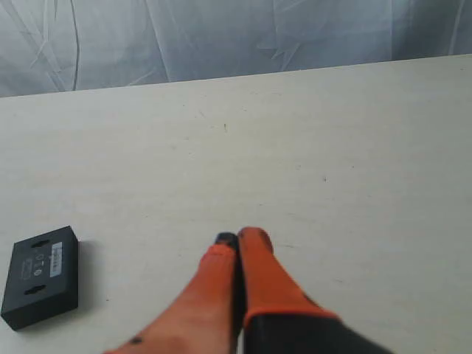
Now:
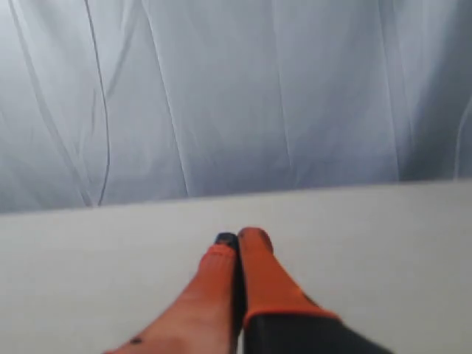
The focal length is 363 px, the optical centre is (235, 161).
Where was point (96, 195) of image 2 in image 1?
[70, 82]
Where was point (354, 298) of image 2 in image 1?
[338, 172]
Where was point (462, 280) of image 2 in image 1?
[448, 152]
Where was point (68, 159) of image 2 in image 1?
[32, 42]
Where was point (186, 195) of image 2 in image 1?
[166, 78]
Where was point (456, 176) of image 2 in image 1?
[451, 51]
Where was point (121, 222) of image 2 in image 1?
[98, 108]
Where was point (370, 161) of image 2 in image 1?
[363, 39]
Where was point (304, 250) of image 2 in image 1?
[289, 130]
